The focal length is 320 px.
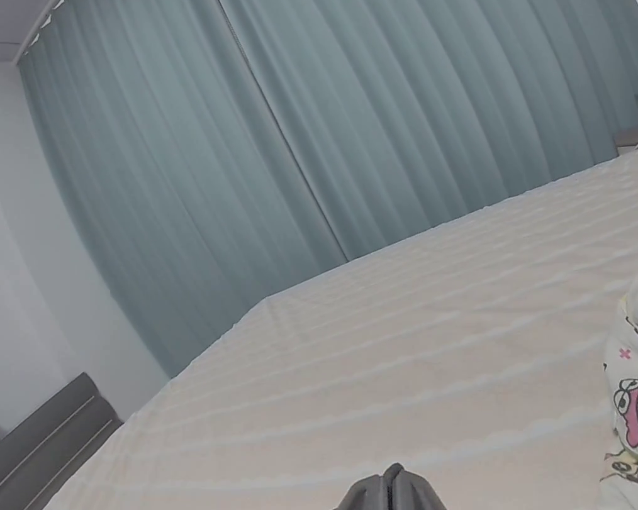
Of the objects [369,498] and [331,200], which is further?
[331,200]

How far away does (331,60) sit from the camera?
1.322 metres

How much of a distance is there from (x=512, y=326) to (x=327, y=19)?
1.467 meters

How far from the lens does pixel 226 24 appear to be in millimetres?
1433

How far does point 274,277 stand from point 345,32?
118.8 cm

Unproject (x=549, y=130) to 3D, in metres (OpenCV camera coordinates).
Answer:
(0.917, -0.554, 1.116)

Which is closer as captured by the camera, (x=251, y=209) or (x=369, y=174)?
(x=369, y=174)

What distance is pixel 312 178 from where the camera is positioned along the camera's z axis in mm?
1487

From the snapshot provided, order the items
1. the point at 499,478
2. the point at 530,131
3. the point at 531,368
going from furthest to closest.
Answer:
the point at 530,131, the point at 531,368, the point at 499,478

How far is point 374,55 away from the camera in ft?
4.128

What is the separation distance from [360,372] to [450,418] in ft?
0.537

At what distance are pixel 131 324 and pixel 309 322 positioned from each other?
2.084m

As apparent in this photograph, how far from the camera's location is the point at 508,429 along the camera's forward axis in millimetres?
189

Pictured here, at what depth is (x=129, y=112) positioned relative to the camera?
1.740 metres

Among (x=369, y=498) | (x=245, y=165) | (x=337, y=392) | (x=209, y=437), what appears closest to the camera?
(x=369, y=498)

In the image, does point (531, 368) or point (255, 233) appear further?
point (255, 233)

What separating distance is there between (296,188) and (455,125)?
750mm

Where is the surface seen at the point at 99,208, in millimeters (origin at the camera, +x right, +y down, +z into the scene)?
(-1438, -338, 1994)

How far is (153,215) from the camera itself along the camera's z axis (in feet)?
6.188

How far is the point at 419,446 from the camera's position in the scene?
0.725 feet

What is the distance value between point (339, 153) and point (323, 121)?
15.9 centimetres

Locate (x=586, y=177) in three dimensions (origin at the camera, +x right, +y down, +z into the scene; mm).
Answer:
(736, -251, 733)

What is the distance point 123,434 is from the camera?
0.639 meters
